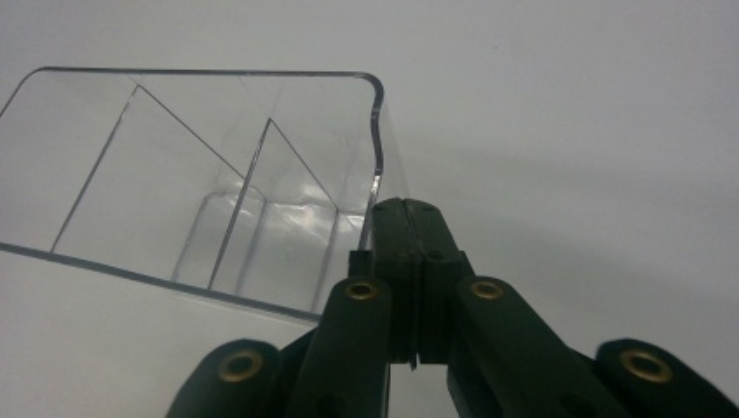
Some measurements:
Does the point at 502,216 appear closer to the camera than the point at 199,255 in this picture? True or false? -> True.
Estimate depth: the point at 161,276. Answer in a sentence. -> From the viewpoint of this photo, the point at 161,276 is 208mm away.
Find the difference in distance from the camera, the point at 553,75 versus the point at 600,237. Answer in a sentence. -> In this image, the point at 553,75 is behind the point at 600,237 by roughly 36mm.
